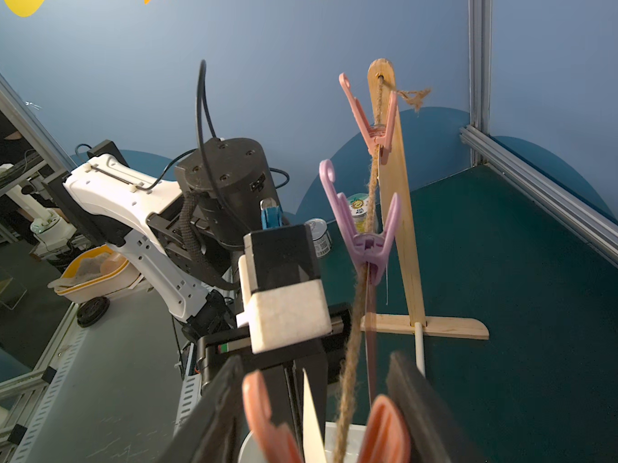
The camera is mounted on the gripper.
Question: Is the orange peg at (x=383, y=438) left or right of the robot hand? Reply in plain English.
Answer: The orange peg at (x=383, y=438)? right.

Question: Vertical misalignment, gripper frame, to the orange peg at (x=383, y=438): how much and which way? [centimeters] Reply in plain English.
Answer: 0.3 cm down.

